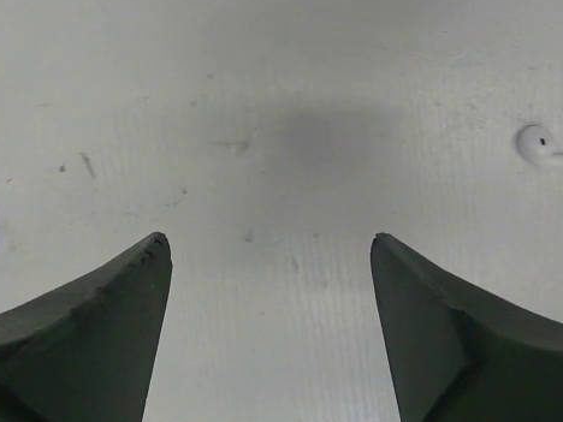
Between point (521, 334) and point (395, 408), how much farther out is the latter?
194 millimetres
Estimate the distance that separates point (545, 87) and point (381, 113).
77 millimetres
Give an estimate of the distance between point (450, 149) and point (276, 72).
95 millimetres
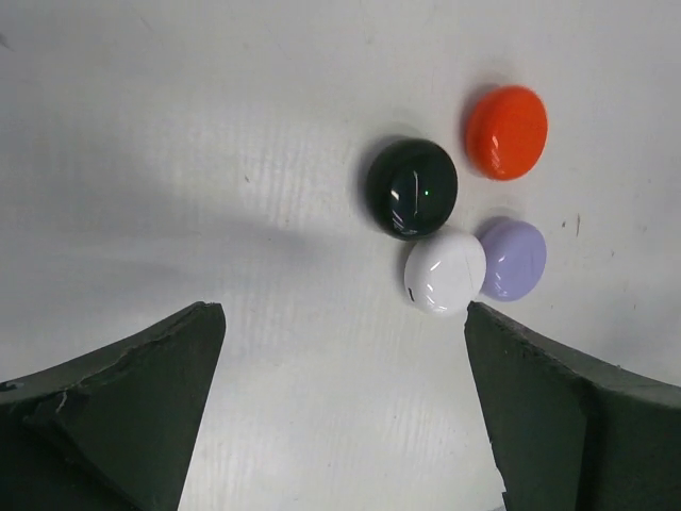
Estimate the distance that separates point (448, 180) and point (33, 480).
184 millimetres
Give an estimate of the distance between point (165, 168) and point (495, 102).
162 millimetres
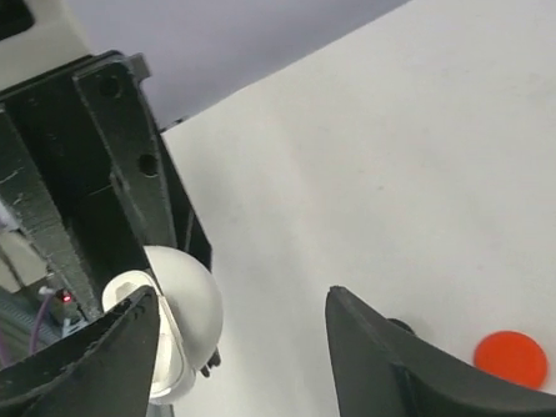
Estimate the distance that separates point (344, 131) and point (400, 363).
524 millimetres
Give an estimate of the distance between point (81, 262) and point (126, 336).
88 millimetres
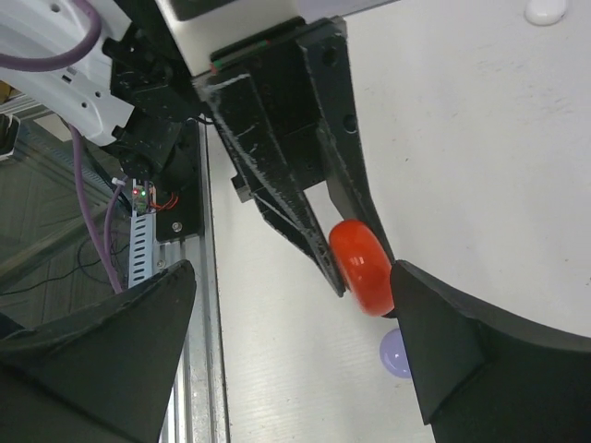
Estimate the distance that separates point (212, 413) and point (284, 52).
390 millimetres
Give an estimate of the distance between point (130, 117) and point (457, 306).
394 millimetres
